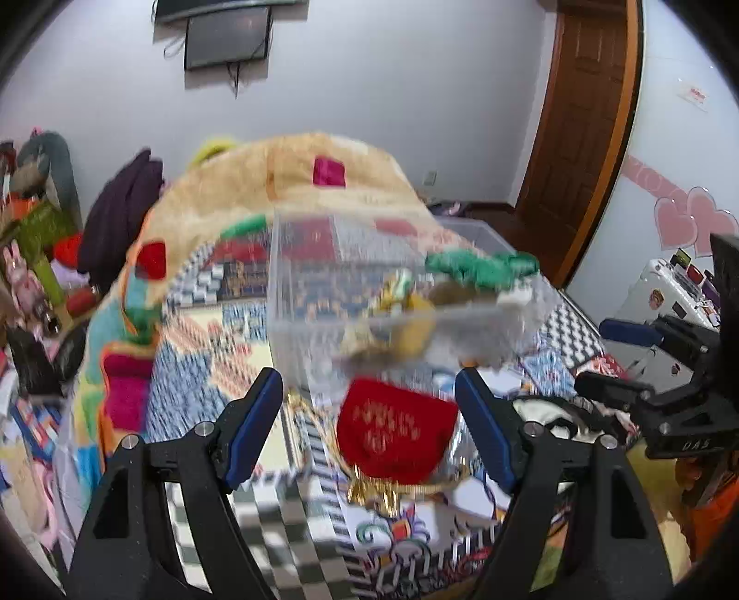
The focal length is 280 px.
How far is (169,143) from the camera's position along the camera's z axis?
3.242 ft

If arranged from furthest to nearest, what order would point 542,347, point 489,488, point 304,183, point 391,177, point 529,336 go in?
point 391,177
point 304,183
point 542,347
point 529,336
point 489,488

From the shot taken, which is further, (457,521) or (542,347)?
(542,347)

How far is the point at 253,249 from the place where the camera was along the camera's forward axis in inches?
14.64

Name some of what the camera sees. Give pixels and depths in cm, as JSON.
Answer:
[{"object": "bed", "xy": [208, 351], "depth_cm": 21.9}]

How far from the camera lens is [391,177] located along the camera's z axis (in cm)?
74.8

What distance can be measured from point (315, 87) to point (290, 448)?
1510 millimetres

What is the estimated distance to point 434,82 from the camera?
127.2cm

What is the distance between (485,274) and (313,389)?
0.162m

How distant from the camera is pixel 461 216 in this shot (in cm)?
147.0

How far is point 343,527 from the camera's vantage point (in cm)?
13.2

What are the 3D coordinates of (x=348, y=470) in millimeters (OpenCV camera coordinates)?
(-15, 115, 165)

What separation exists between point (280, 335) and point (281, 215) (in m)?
0.154

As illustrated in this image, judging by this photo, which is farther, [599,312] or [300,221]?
[599,312]

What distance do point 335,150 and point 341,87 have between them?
0.844 m

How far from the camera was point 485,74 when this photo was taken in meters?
1.291

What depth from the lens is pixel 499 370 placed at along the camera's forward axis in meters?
0.249

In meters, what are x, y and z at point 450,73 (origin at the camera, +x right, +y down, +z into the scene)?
(0.476, -1.342, 1.247)
